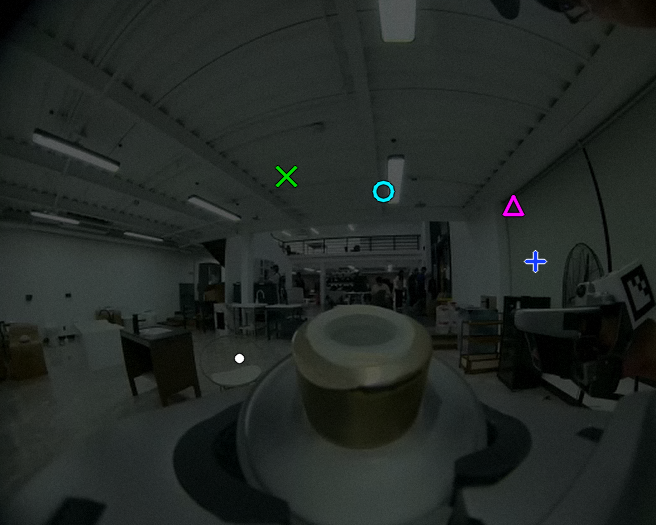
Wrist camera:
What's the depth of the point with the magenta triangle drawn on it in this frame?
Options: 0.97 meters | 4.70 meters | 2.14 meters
2.14 meters
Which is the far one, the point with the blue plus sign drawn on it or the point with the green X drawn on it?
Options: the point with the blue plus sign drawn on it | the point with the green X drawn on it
the point with the green X drawn on it
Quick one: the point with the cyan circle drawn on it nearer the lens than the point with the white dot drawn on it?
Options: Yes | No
No
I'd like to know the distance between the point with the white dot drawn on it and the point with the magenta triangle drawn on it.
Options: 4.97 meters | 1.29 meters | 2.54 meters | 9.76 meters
4.97 meters
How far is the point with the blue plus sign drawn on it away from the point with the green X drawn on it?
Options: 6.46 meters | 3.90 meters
3.90 meters
